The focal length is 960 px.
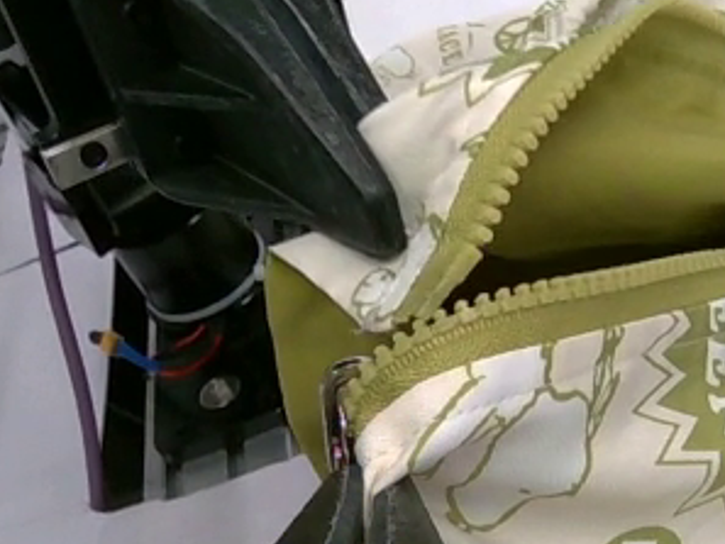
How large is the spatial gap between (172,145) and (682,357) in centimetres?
12.0

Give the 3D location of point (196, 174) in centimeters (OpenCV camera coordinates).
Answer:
(-3.6, -2.1, 21.6)

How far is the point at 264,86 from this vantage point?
0.177 meters

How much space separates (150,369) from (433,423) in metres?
0.345

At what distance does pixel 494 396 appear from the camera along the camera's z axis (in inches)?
5.51

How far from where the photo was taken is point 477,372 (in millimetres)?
140

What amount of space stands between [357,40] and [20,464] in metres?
0.348

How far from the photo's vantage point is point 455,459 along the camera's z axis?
0.143m

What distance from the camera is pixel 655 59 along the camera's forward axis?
17.3cm

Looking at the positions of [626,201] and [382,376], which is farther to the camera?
[626,201]

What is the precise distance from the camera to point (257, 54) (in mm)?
175

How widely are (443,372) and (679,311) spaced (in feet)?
0.162

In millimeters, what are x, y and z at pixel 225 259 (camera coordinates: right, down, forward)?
(-63, -5, 452)

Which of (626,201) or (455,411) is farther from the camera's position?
(626,201)

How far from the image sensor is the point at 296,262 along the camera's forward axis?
18.4cm

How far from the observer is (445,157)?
0.530 ft

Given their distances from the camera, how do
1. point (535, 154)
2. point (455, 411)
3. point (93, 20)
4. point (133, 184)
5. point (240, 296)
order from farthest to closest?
1. point (240, 296)
2. point (133, 184)
3. point (93, 20)
4. point (535, 154)
5. point (455, 411)

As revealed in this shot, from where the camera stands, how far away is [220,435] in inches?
16.49

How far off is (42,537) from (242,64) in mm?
306

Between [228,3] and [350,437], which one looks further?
[228,3]

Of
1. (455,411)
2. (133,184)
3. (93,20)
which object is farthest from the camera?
(133,184)

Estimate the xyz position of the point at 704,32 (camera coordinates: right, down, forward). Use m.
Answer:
(0.062, -0.043, 0.175)

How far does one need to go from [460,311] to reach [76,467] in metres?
0.343
